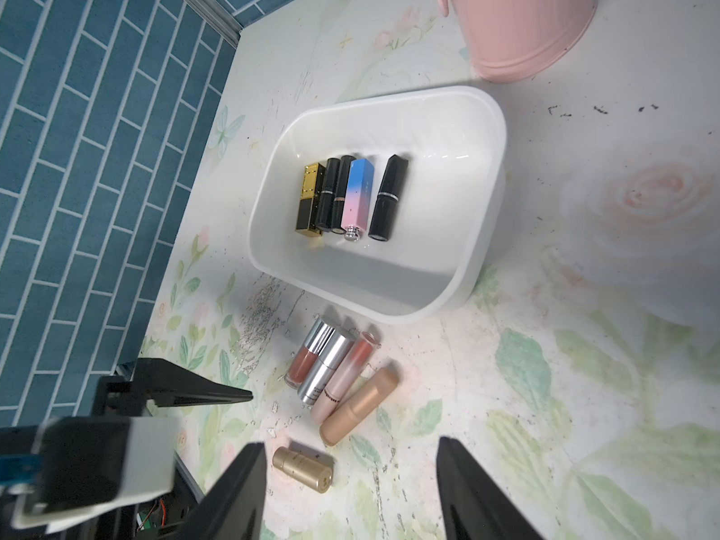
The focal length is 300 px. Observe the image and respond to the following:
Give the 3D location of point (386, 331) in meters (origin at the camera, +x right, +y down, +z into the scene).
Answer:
(0.025, 0.054, 0.285)

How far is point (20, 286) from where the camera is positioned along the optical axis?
1.602 feet

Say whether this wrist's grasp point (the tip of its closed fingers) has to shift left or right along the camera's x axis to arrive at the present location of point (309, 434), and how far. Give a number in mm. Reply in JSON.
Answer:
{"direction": "left", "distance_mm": 48}

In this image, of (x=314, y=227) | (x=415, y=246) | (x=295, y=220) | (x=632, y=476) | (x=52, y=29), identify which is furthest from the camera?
(x=52, y=29)

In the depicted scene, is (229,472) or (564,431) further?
(564,431)

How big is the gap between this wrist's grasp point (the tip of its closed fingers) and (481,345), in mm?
173

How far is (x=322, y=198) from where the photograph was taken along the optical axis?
0.340 m

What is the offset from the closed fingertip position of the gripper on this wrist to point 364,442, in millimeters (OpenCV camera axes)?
(9, 92, 177)

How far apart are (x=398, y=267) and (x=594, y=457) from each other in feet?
0.601

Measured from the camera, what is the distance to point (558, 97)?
250 mm

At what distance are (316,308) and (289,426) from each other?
12.3 cm

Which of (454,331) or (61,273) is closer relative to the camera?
(454,331)

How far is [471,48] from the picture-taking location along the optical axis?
0.266 meters

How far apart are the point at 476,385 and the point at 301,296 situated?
20.9 cm

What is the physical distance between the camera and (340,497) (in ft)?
0.887

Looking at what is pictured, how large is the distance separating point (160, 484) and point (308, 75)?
0.492 metres

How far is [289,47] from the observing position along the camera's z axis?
0.515m

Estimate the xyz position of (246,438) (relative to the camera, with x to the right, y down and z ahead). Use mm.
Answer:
(-136, 188, 352)

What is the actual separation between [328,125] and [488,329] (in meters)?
0.241

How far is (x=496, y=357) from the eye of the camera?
0.752 feet

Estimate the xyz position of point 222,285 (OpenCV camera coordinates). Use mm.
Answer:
(-216, 23, 463)

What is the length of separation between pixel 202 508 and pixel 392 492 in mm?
225

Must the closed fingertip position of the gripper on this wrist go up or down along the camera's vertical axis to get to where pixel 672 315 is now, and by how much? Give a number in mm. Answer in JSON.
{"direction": "up", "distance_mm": 29}

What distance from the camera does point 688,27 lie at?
21.6 cm

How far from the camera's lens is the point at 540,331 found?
0.715 ft

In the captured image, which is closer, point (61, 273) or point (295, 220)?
point (295, 220)

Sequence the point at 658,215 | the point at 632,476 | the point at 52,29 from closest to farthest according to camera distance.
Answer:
the point at 632,476 → the point at 658,215 → the point at 52,29
